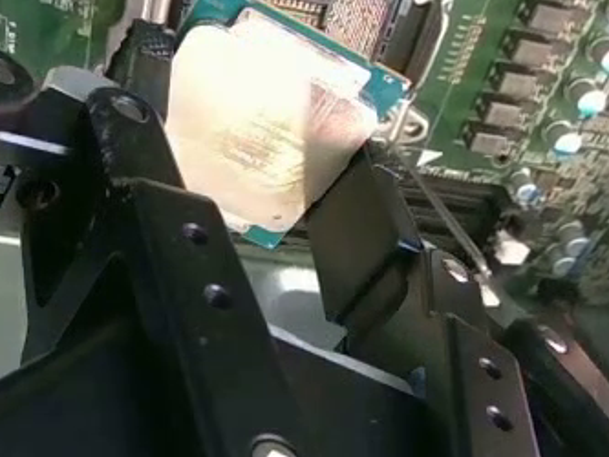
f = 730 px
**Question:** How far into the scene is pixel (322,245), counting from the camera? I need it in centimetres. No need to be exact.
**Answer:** Somewhere near 15 centimetres.

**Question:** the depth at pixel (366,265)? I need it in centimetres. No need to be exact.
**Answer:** About 13 centimetres from the camera.

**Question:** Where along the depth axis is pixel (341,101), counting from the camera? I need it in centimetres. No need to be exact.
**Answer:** I'd say 14 centimetres.

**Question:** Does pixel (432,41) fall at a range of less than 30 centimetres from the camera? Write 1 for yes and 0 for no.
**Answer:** 1

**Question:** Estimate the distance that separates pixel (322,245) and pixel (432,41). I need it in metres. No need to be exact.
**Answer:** roughly 0.08 metres

